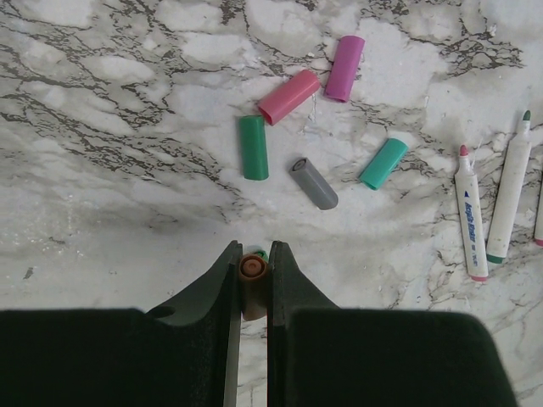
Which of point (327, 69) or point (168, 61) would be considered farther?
point (327, 69)

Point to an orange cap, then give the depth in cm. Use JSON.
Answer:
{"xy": [252, 270], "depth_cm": 12.2}

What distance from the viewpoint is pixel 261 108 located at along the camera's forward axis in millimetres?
158

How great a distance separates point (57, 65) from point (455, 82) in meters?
0.208

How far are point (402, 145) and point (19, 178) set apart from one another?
0.614 feet

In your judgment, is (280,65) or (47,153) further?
(280,65)

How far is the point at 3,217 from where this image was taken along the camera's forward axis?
14.0 cm

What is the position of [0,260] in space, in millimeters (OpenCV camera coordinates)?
(-120, 23, 144)

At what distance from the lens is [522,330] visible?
31.0 centimetres

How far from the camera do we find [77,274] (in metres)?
0.157

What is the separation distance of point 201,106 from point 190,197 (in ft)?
0.144

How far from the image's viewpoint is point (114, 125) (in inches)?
5.66

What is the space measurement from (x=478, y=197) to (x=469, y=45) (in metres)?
0.094

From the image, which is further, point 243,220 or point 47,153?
point 243,220

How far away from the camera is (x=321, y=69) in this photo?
168mm

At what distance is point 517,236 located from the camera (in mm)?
264

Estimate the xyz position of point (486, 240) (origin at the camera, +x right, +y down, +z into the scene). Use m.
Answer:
(0.162, 0.025, 0.252)

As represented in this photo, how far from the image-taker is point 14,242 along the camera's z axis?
144 mm
